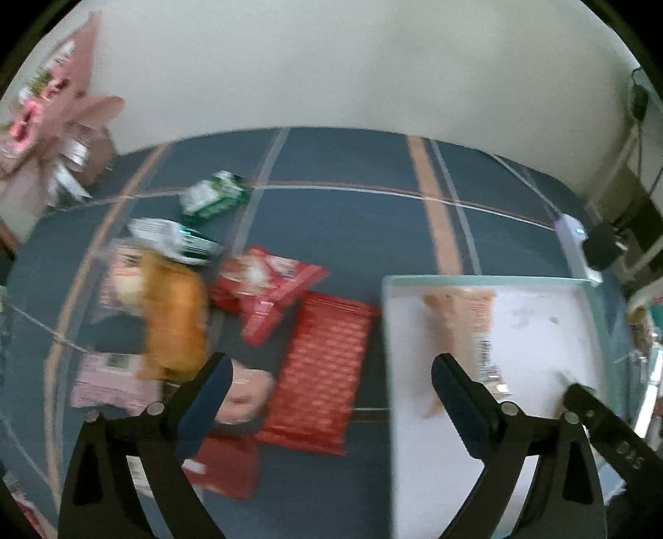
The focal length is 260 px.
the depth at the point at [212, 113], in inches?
12.5 in
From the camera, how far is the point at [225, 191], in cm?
23.6 cm
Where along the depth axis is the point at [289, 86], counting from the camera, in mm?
292 mm
